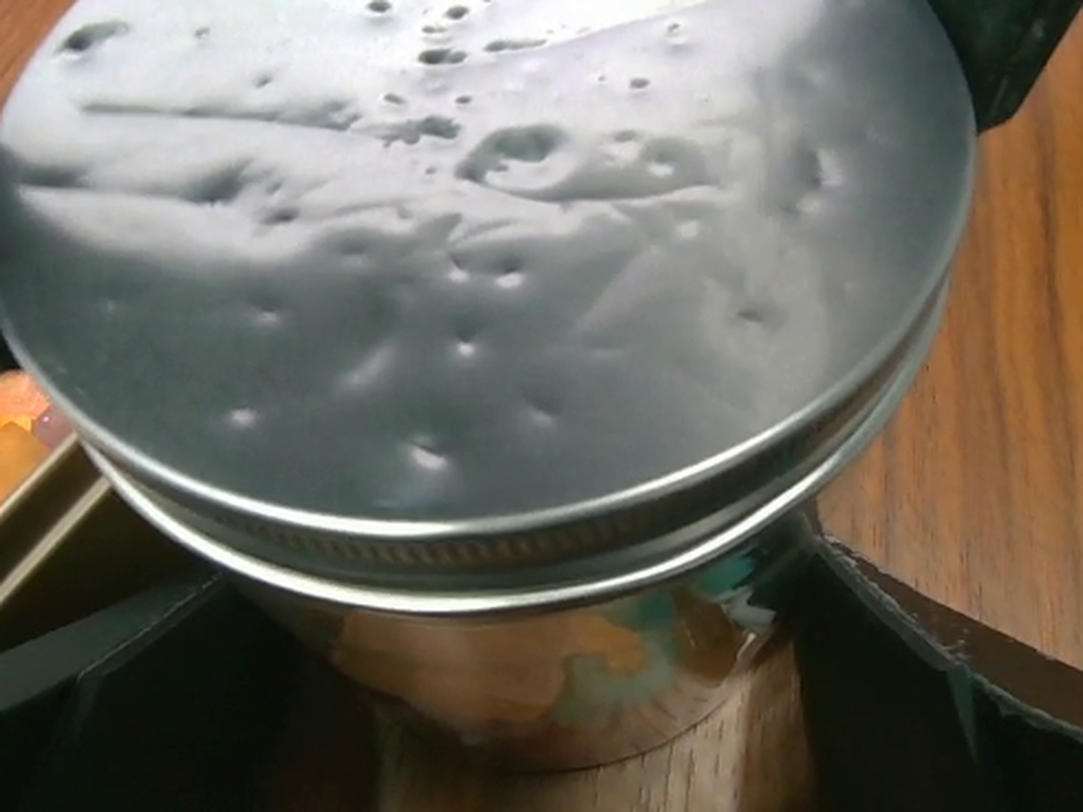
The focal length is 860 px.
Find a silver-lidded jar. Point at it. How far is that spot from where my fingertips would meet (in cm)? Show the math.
Where the fingertips would meet: at (551, 551), depth ~ 14.8 cm
Silver-lidded jar: at (468, 237), depth ~ 6.5 cm
Ahead = object depth - fingertip depth = 6.5 - 14.8 = -8.3 cm
Right of the fingertips ~ -0.2 cm
Down from the fingertips ~ -3.7 cm
Distance = sqrt(ahead**2 + right**2 + down**2) = sqrt((-8.3)**2 + (-0.2)**2 + (-3.7)**2) = 9.1 cm
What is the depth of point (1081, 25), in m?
0.227
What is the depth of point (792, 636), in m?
0.144
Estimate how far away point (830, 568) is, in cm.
12.4
